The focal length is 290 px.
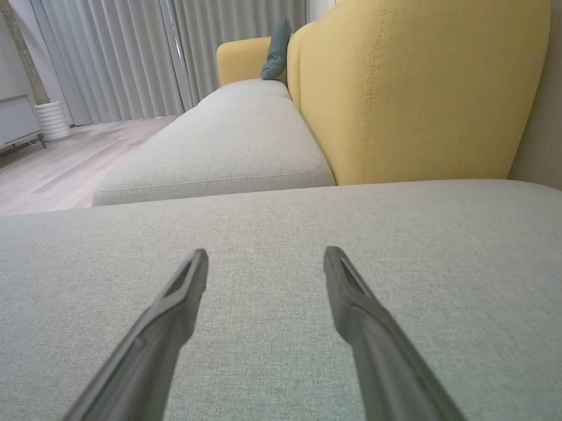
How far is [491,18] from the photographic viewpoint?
0.45 m

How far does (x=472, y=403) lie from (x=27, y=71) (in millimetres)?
4078

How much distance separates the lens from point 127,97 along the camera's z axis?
355.3cm

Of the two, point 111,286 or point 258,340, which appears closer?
point 258,340

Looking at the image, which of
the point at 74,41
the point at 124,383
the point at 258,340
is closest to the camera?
the point at 124,383

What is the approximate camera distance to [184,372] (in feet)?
0.58

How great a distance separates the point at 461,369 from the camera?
175mm

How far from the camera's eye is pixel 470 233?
0.30 meters

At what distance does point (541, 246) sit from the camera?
0.28m

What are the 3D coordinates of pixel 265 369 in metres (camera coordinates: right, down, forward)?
(-0.010, 0.103, 0.179)

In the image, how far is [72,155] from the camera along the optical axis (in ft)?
7.52

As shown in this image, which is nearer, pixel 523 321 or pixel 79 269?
pixel 523 321

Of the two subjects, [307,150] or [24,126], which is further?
[24,126]

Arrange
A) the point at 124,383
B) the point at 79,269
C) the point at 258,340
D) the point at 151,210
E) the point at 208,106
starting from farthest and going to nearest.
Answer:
the point at 208,106
the point at 151,210
the point at 79,269
the point at 258,340
the point at 124,383

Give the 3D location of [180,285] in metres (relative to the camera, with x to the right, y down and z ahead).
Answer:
(-0.032, 0.023, 0.087)

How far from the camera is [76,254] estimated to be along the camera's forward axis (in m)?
0.30

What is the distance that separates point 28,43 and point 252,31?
238.5 centimetres

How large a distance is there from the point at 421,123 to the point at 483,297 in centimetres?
37.1

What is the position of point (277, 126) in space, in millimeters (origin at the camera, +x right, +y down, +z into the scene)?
(-13, -250, 878)

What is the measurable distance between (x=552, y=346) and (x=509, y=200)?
0.24m

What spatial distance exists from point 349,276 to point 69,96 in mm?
4532

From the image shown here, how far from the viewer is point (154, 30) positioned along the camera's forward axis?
3270mm

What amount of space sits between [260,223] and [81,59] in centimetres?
420.0
